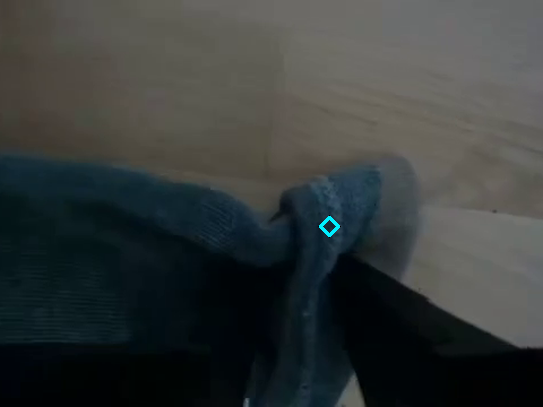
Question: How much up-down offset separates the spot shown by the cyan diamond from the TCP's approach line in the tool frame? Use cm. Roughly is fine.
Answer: Up: 2 cm.

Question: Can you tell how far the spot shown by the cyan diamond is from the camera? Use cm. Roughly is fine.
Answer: 8 cm.

